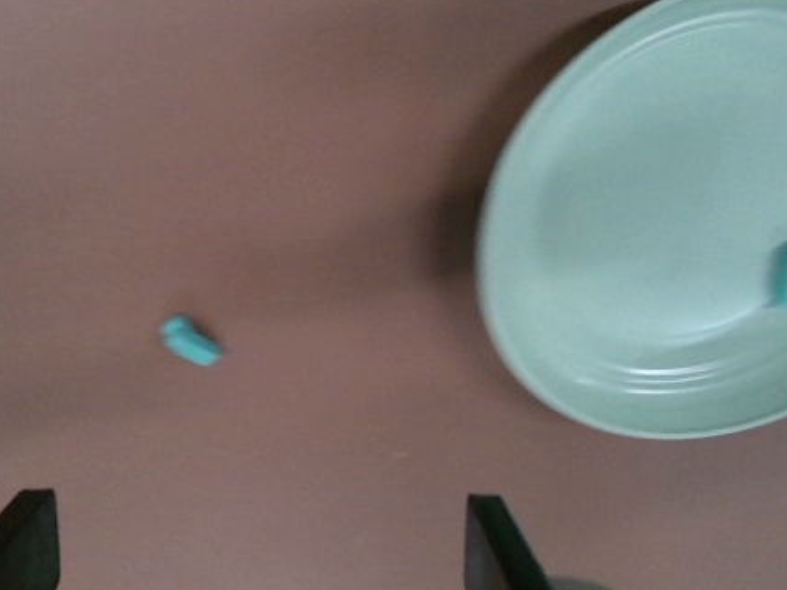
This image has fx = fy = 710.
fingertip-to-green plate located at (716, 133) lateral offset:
Right by 0.173 m.
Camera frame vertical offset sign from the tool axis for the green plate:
Up.
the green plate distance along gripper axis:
0.126 m.
